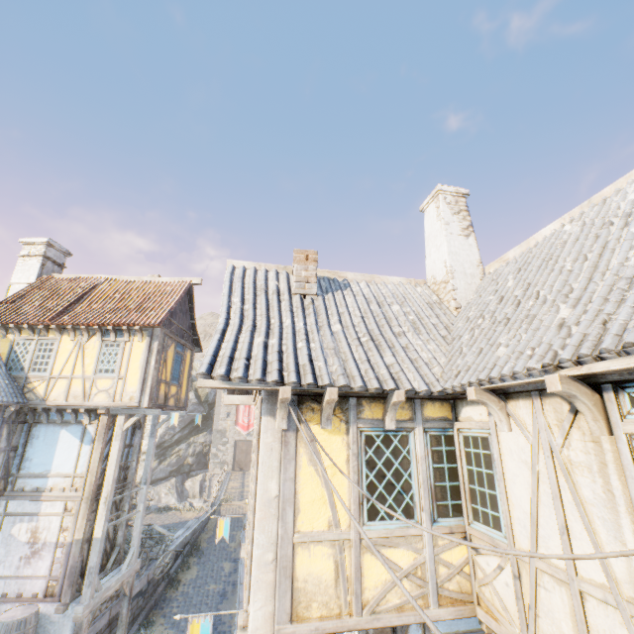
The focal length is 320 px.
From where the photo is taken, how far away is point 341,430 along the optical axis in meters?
4.76

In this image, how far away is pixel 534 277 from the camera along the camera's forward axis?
5.11 meters

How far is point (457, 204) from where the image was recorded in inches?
322

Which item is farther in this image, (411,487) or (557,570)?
(411,487)

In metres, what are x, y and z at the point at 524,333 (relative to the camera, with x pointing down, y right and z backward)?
(0.21, 2.65, -4.05)

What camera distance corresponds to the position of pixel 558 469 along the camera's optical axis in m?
3.39

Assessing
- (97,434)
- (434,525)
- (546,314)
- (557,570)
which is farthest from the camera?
(97,434)

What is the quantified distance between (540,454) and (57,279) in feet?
61.8

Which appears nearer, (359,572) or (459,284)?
(359,572)

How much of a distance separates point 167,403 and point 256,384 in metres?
10.6

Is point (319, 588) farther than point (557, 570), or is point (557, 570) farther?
point (319, 588)

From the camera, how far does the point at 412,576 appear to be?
434 cm

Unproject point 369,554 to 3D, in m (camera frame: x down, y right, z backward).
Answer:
(3.24, 0.72, -4.33)

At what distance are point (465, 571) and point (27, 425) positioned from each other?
14.7 metres

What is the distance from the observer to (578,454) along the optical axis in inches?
126

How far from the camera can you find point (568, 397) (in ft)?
10.1

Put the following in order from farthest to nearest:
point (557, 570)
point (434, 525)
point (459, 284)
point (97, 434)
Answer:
point (97, 434) → point (459, 284) → point (434, 525) → point (557, 570)

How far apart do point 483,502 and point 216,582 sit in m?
18.4

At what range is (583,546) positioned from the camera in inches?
121

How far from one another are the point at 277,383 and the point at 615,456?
358cm

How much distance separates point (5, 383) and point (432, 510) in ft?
46.2

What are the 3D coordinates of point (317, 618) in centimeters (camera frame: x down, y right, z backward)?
(380, 1, -400)

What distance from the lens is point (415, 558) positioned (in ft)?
14.5
